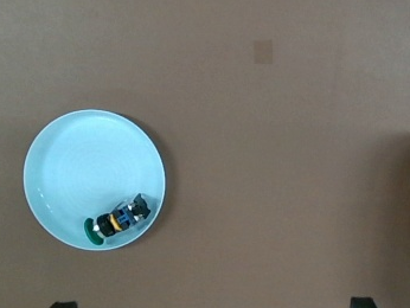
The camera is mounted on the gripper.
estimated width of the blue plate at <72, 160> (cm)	19
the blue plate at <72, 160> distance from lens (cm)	60
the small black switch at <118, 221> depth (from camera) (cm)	58
